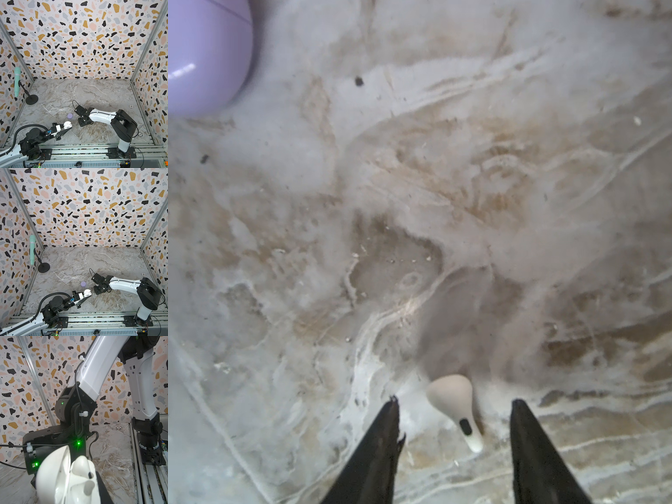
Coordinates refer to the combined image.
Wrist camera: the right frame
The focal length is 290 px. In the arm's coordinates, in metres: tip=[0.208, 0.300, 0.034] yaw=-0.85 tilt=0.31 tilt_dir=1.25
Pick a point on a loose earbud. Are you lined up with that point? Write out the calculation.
Loose earbud: pixel (457, 410)
Where the gripper would land: (459, 383)
Error right in the image ~ -0.001 m
Error up in the image ~ -0.010 m
Image right, in the arm's axes = (cos(yaw), sin(yaw)) = (cos(-0.85), sin(-0.85)) = (0.660, -0.751)
Image up, in the arm's axes = (-sin(yaw), cos(yaw)) = (0.751, 0.660)
Move = error right * image right + error up * image up = -0.001 * (0.660, -0.751) + (-0.010) * (0.751, 0.660) = (-0.008, -0.006) m
New position = tip + move = (0.208, 0.300) + (-0.008, -0.006) = (0.200, 0.294) m
Length of the move = sqrt((-0.008)**2 + (-0.006)**2) = 0.010 m
Lined up (within 0.02 m)? 0.010 < 0.02, so yes
